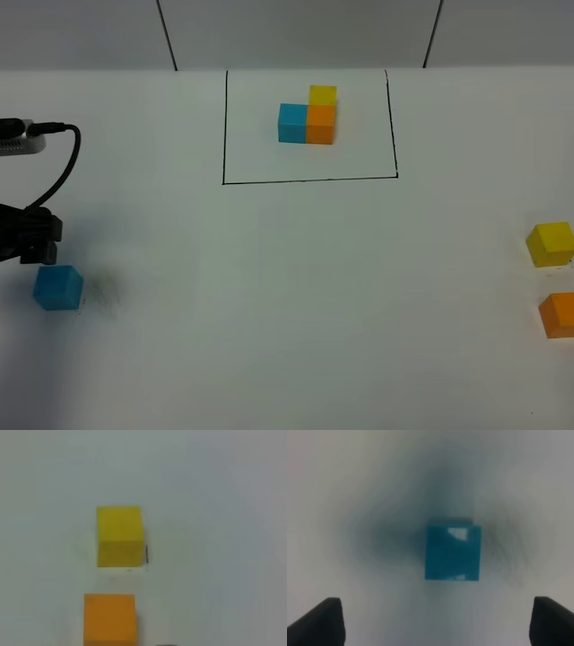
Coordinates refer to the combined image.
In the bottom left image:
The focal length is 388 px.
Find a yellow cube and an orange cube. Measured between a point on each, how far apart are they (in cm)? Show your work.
Yellow cube: at (120, 535), depth ≈ 40.7 cm
Orange cube: at (109, 626), depth ≈ 35.1 cm
Difference in the image plane ≈ 8.4 cm
Depth difference = 40.7 - 35.1 = 5.6 cm
Total distance = √(difference in the image plane² + depth difference²) = √(8.4² + 5.6²) = 10.1 cm
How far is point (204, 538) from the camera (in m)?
0.467
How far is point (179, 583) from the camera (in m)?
0.426
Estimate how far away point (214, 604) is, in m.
0.411
